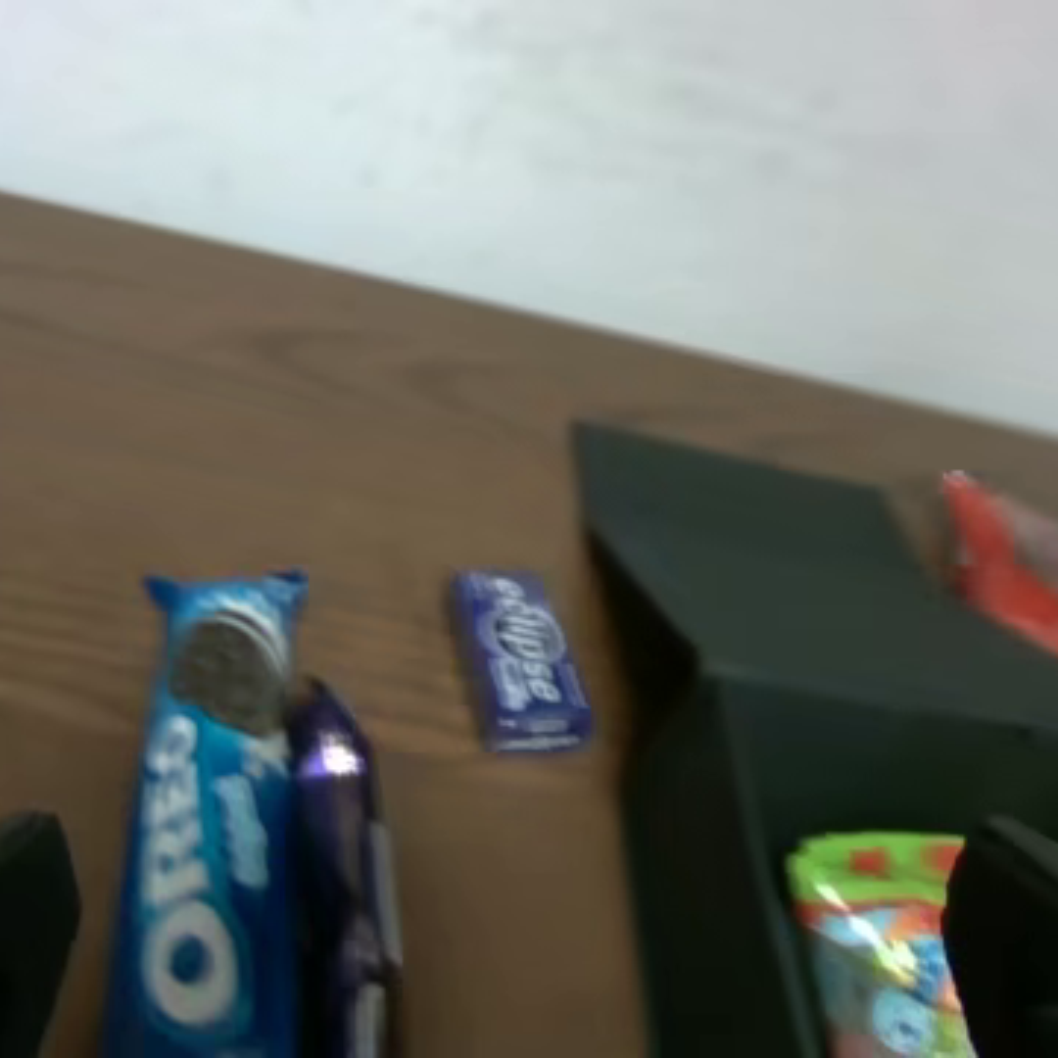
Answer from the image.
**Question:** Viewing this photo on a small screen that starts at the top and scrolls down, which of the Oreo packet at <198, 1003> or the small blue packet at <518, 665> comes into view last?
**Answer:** the Oreo packet

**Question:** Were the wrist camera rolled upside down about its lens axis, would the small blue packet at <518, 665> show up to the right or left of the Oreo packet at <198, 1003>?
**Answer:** left

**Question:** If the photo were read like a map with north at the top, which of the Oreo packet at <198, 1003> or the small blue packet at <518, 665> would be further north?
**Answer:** the small blue packet

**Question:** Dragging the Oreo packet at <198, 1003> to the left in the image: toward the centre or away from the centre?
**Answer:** away from the centre

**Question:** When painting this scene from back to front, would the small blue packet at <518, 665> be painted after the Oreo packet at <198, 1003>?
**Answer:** no

